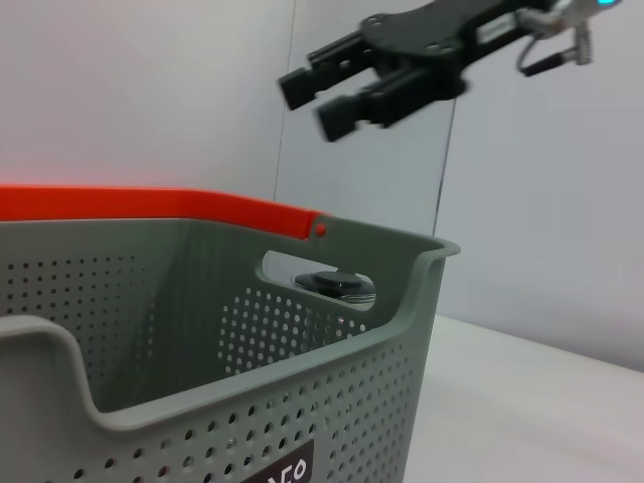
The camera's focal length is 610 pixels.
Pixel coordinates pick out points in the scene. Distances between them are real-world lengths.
### What is the distance between the spot at pixel <401, 293> and the spot at pixel <393, 290>, measured point to point?
0.007 meters

### Is the spot at pixel <620, 383> or is the spot at pixel <152, 250> the farther one from the camera?
the spot at pixel <620, 383>

### Compute the depth of the spot at pixel <263, 30> in camera coordinates.
0.553 meters

### Could you tell me how far apart the spot at pixel <464, 303> and the spot at pixel <152, 250> really are?
0.562 meters

### Estimate how far the spot at pixel <263, 30> lies from the spot at pixel <620, 383> in the physical scene.
0.565 meters

### Camera-wise, the spot at pixel <401, 293> or the spot at pixel <464, 303>, which is closer?
the spot at pixel <401, 293>

### What depth would a depth sensor at the camera report for the spot at pixel <393, 290>?
0.421 meters

### Say whether the spot at pixel <35, 29> is located less than 0.16 meters from the camera that shot this. Yes or no?
no

